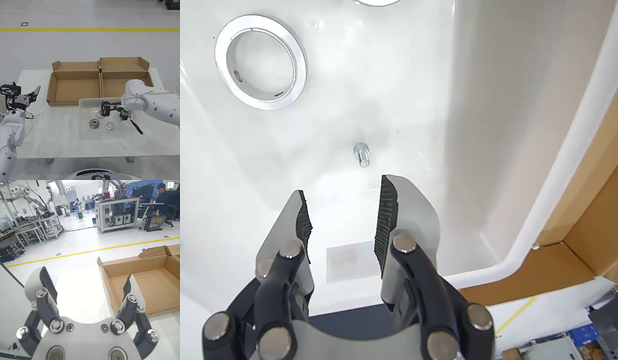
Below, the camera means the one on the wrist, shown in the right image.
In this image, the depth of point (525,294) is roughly 30.1cm.
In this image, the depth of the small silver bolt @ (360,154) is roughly 17.5cm.
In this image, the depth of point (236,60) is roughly 12.3cm.
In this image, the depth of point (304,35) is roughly 12.6cm.
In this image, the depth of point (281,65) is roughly 13.2cm.
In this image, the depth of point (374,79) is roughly 15.3cm.
